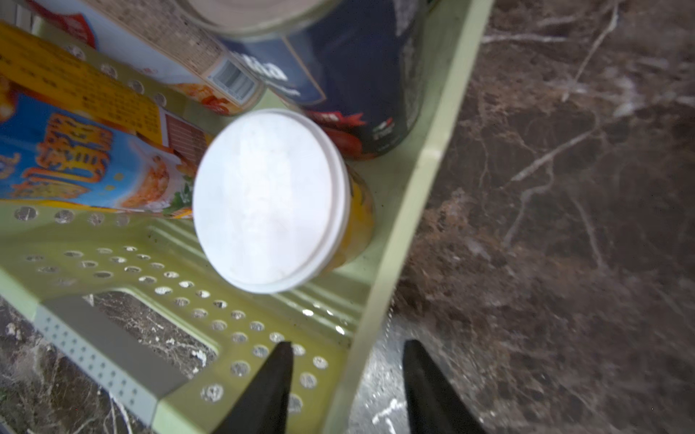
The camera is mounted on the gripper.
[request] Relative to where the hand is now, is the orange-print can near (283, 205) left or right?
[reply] Left.
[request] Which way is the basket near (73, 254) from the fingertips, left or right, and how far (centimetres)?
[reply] Left: 16.8cm.
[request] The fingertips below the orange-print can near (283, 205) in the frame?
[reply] Yes.
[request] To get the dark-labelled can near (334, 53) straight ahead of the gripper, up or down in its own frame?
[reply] Up.
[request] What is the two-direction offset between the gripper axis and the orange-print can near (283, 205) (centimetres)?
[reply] Left: 2.3cm; up: 5.2cm.
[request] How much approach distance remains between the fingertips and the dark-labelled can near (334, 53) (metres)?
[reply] ~0.020m.
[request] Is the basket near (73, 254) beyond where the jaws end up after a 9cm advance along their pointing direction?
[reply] No.
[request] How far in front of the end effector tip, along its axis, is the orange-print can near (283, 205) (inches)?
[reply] ~0.7in.
